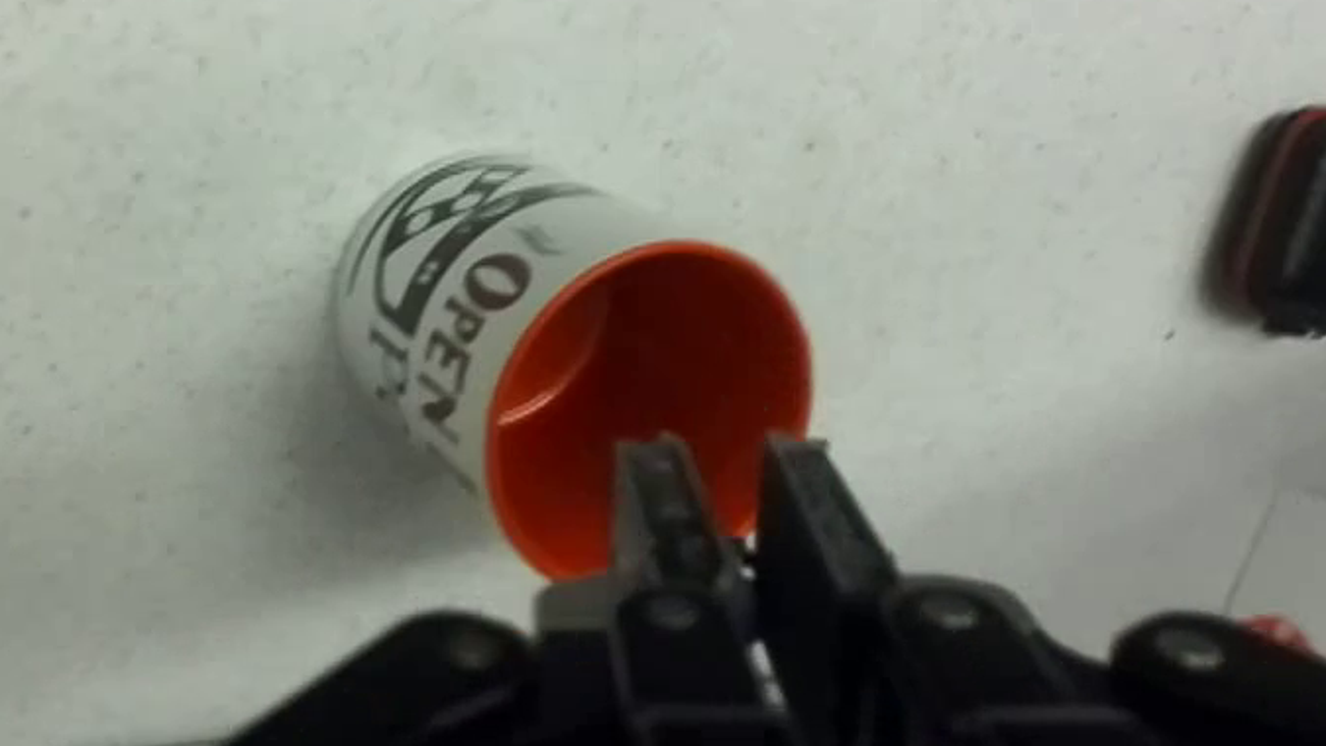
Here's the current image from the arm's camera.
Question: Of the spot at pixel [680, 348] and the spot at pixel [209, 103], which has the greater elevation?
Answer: The spot at pixel [680, 348].

